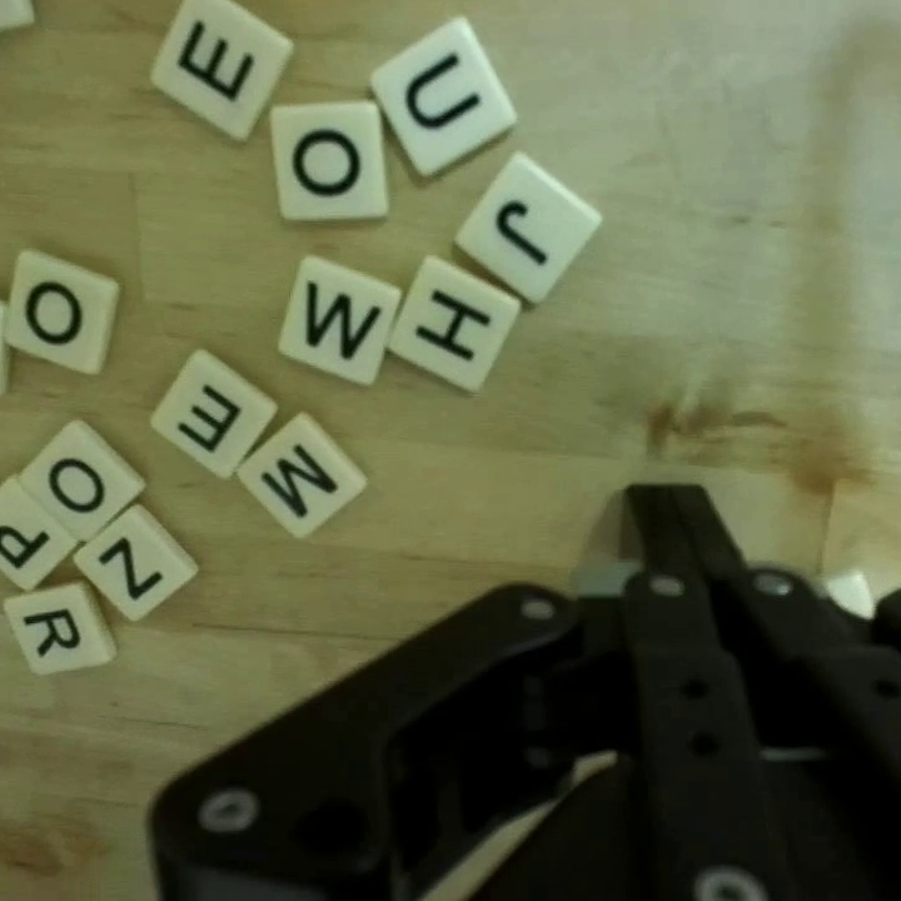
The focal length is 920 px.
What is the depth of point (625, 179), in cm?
15.5
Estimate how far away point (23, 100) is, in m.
0.163
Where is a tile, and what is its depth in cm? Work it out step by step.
Location: (434, 85)
Edges: (392, 126), (492, 69)
Apparent size = √((492 − 392)² + (126 − 69)²) = 115 px
Physical size ≈ 1.9 cm
Distance from the camera = focal length × physical size ÷ apparent size = 920 × 1.9 ÷ 115 = 15.2 cm
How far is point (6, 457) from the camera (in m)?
0.186
